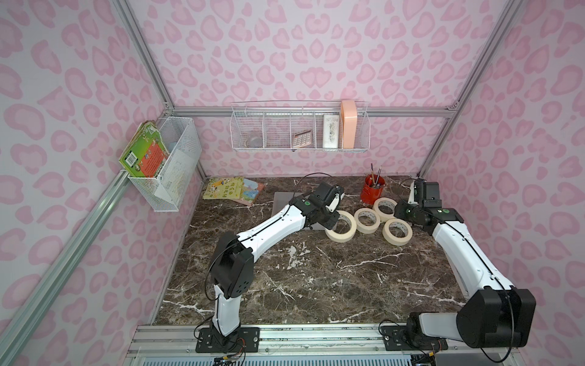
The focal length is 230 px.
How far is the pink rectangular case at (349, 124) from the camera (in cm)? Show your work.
Actual span ≈ 18.1 cm
Opposite edges: (349, 100), (349, 148)
Span in the image = 148 - 100 = 48 px
Depth = focal length × actual span / span in the image = 230 × 18.1 / 48 = 86.7 cm
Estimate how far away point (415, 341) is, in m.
0.682
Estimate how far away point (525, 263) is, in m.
0.715
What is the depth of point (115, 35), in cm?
69.7
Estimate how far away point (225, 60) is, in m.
0.842
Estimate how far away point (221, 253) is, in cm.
50.1
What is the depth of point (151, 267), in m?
0.865
